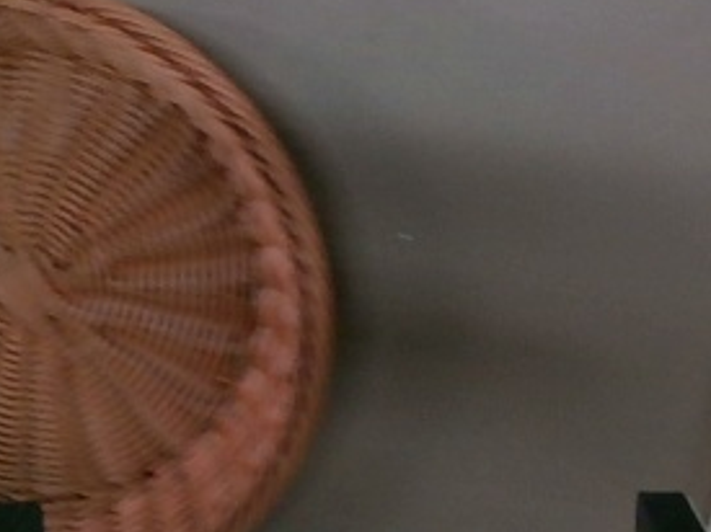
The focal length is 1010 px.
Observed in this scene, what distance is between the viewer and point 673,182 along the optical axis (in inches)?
18.09

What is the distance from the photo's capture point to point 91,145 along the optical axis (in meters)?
0.47

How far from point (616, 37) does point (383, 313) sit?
171 millimetres

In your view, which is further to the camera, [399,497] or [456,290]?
[399,497]

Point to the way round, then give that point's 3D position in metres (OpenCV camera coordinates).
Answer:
(1, 287), at (-0.168, 0.009, 0.490)

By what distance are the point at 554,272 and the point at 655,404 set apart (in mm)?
82

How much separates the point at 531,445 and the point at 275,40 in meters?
0.23

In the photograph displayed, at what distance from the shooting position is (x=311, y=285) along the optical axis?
430mm

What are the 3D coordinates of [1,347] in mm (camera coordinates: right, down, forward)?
(-169, 38, 497)

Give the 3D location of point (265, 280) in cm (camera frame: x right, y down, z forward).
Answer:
(-4.0, 0.5, 45.9)

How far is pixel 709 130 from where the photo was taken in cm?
45.2

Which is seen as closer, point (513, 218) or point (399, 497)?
point (513, 218)

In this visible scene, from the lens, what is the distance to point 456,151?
1.530ft

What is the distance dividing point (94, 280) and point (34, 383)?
0.06 m

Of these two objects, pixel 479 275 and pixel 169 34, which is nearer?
pixel 169 34

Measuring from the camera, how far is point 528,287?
1.575 ft

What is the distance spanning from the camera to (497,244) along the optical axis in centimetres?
47.6

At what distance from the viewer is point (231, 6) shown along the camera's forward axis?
0.46 meters
